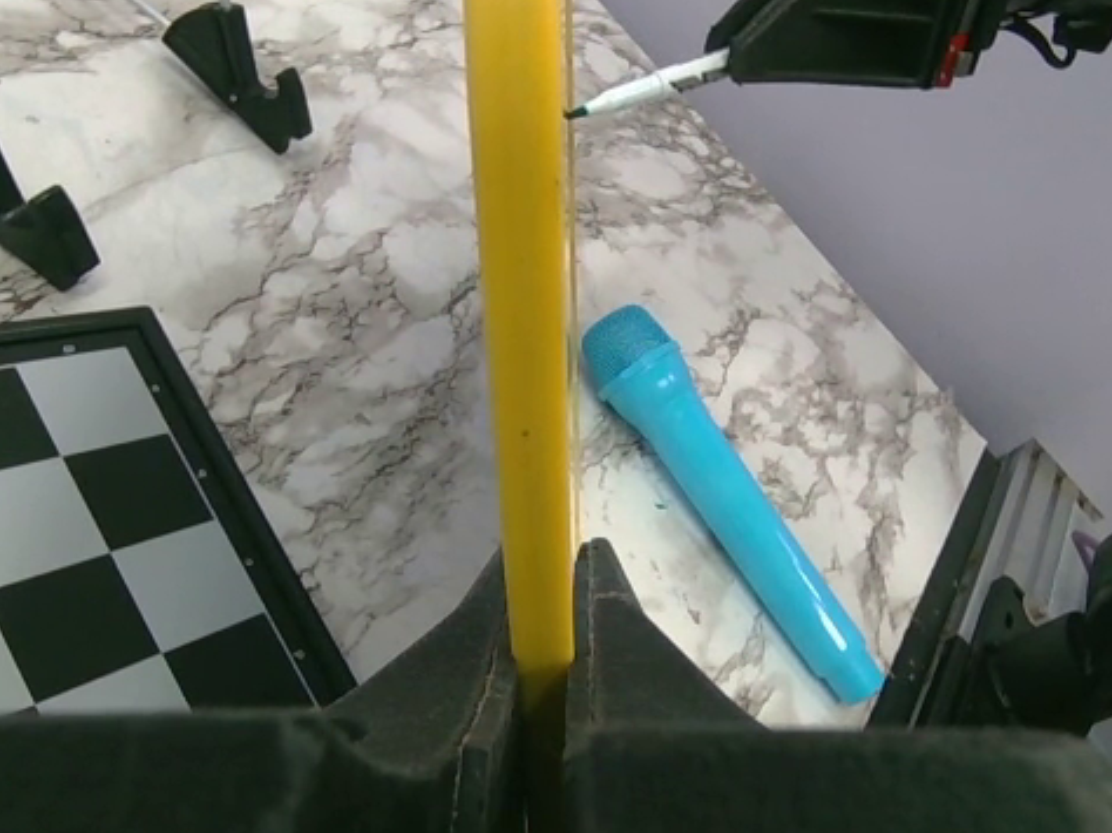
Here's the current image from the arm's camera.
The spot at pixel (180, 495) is 1.9 cm above the tabletop.
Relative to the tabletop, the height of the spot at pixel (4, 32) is 0.0 cm.
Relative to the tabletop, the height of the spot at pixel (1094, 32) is 26.5 cm.
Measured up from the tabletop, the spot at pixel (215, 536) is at 1.9 cm.
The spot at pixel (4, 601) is 2.0 cm above the tabletop.
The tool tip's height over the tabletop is 19.4 cm.
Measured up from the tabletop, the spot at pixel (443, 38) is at 0.0 cm.
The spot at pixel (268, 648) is 1.8 cm above the tabletop.
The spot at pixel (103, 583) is 1.9 cm above the tabletop.
